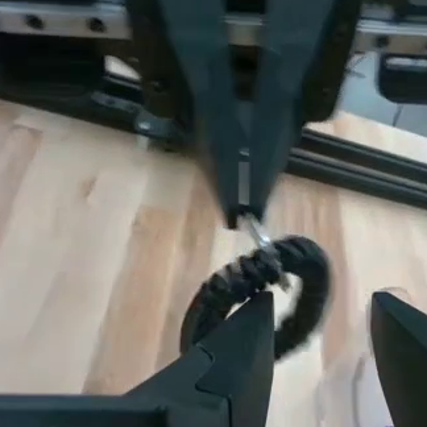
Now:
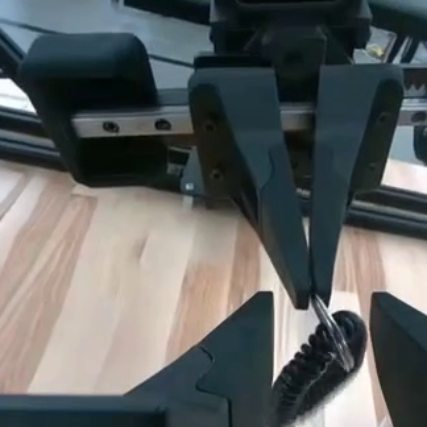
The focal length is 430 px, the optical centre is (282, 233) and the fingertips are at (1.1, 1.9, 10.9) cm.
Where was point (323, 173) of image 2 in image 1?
[267, 84]
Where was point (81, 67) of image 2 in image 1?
out of view
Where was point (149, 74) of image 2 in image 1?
out of view
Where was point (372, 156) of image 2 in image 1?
[326, 79]
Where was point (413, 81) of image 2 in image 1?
out of view
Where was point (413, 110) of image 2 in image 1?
[374, 32]
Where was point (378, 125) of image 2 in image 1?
[334, 41]
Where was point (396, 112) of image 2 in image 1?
[352, 25]
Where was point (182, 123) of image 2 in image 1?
[119, 26]
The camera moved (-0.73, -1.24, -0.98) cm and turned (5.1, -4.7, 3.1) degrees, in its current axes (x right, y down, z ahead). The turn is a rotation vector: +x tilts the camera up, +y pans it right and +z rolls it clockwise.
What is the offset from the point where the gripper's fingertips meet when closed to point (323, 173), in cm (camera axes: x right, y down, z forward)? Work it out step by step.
In image 1: (267, 84)
Lens distortion: small
Corrected for the turn = (267, 84) rotated by (-5.1, 4.7, -3.1) degrees = (295, 126)
Shift in y = 126 − 173 = -47 px
Pixels from centre = 126 − 233 = -107 px
Depth = (focal length × move down − pixels from centre × move ahead) / shift = (430 × (-1.24) − (-107) × (-0.98)) / (-47) = (-533.2 − 104.86) / (-47) = -638.06 / (-47) = 13.6 cm
Right of the camera = (x − centre x) × depth / focal length = (323 − 282) × 13.6 / 430 = 1.3 cm
Down from the camera = (y − centre y) × depth / focal length = (173 − 233) × 13.6 / 430 = -1.9 cm
Offset = (right, down, depth) − fingertips = (1.3, -1.9, 13.6) − (1.1, 1.9, 10.9) = (0.2, -3.8, 2.7) cm
Between the fingers? no
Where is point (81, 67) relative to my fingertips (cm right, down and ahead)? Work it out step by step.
In image 1: out of view, so can't triangulate
Depth ≈ 15.6 cm
Right of the camera = (x − centre x) × depth / focal length = (81 − 282) × 15.6 / 430 = -7.3 cm
Down from the camera = (y − centre y) × depth / focal length = (67 − 233) × 15.6 / 430 = -6.0 cm
Offset = (right, down, depth) − fingertips = (-7.3, -6.0, 15.6) − (1.1, 1.9, 10.9) = (-8.4, -7.9, 4.7) cm
Between the fingers? no
